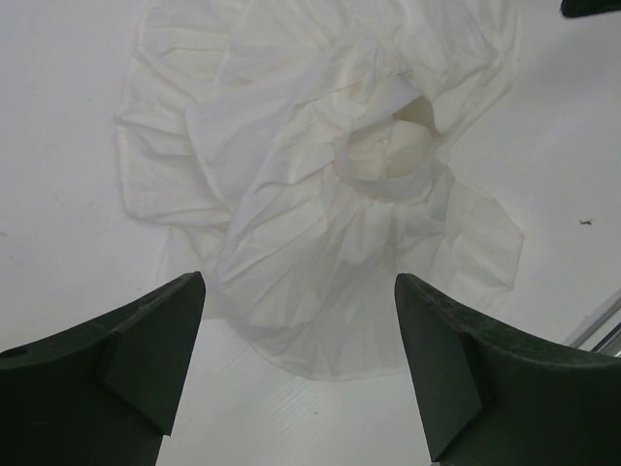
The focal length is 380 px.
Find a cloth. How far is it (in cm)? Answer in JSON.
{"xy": [289, 128], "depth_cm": 27.3}
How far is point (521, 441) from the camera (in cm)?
6.6
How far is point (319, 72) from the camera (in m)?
0.27
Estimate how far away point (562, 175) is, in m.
0.36
